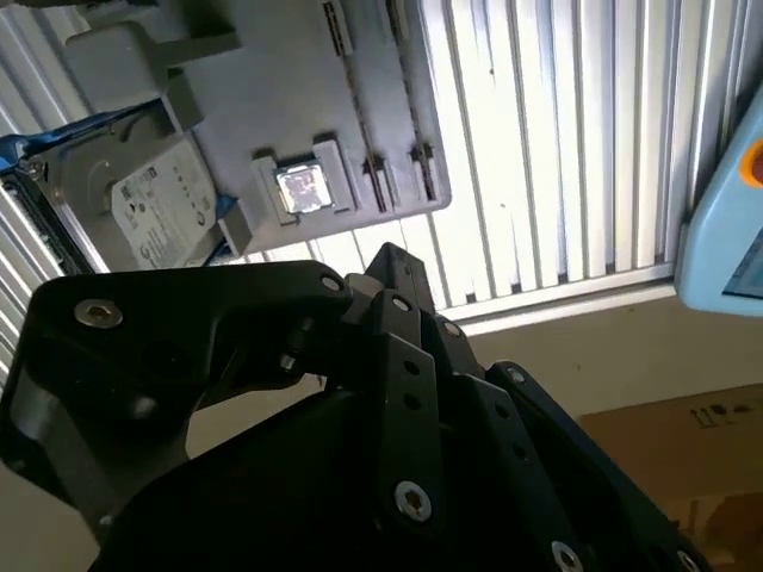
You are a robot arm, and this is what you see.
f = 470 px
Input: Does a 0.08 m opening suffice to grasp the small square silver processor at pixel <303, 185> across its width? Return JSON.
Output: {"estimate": true}
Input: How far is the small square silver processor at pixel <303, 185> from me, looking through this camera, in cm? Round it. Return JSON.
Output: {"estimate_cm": 34}
